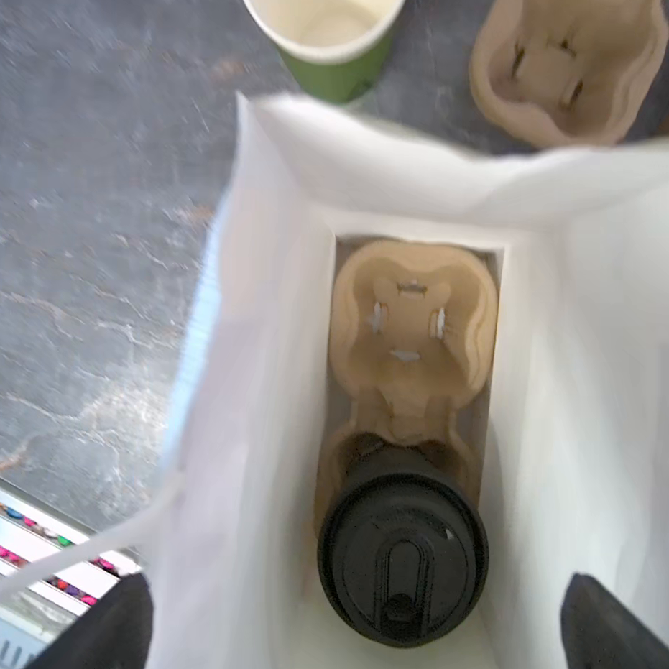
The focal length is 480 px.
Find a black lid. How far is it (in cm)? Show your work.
Pixel: (402, 539)
Endpoints: (333, 605), (463, 498)
Apparent size = √((463 − 333)² + (605 − 498)²) = 168 px
Real size ≈ 8.3 cm
Depth = focal length × real size ÷ apparent size = 480 × 8.3 ÷ 168 = 23.7 cm
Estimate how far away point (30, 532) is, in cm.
38.2
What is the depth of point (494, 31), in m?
0.296
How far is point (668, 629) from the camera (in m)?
0.128
